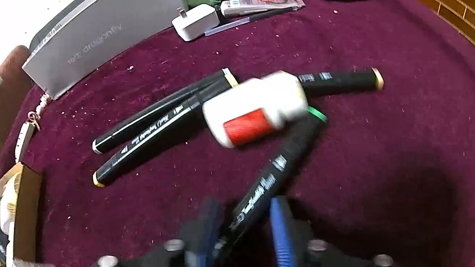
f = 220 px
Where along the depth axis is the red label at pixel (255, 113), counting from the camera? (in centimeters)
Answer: 13.4 cm or so.
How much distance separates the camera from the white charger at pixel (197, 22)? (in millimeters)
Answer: 222 mm, roughly.
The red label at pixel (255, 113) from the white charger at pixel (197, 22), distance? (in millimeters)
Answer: 162 mm or so.
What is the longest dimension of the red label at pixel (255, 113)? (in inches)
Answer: 1.1 in or so.
